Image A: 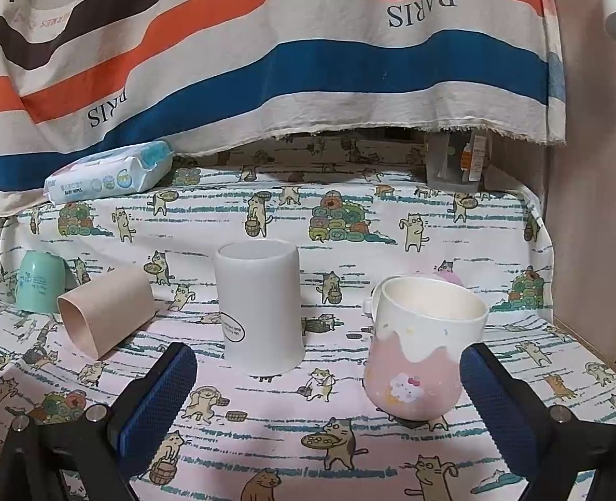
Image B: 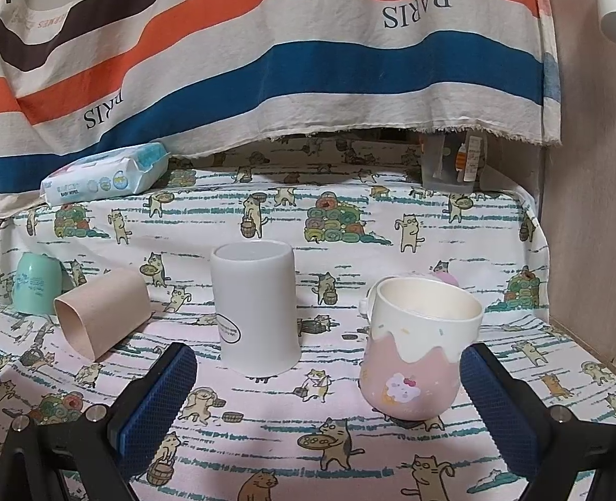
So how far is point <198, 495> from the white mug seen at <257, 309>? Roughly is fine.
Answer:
The distance is about 6 inches.
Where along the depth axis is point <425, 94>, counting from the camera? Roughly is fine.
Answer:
It's about 13 inches away.
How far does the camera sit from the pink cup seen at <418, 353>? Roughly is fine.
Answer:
7 inches, roughly.
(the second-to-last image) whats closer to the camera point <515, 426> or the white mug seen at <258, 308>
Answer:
Point <515, 426>, it seems.
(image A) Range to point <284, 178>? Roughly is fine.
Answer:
About 18 inches.
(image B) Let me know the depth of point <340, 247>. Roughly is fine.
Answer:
Roughly 16 inches.
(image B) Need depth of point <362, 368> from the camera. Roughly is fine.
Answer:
Point <362, 368> sits about 9 inches away.
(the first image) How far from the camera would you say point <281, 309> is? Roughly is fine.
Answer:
The camera is 11 inches from point <281, 309>.
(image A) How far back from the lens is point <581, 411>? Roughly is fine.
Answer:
Somewhere near 7 inches.
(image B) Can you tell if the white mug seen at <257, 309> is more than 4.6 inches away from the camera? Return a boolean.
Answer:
true
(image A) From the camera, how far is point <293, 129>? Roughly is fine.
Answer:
I'd estimate 13 inches.
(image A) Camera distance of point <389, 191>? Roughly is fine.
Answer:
That's 15 inches.
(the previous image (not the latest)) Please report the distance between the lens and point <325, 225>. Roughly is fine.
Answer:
Estimated at 16 inches.
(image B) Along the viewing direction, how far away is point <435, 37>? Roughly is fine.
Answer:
Maybe 11 inches.
